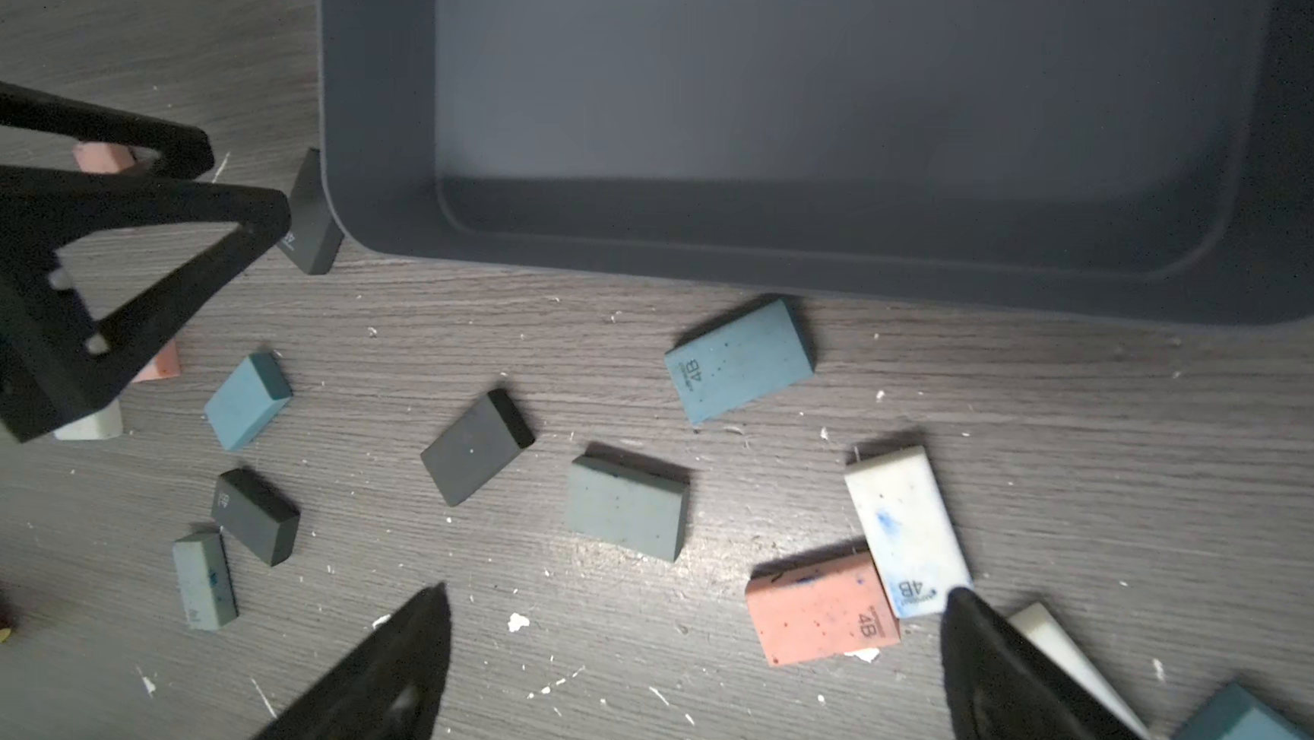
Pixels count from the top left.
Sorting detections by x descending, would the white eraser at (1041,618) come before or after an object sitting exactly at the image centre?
Before
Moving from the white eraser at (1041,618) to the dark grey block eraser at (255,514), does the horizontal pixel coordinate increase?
No
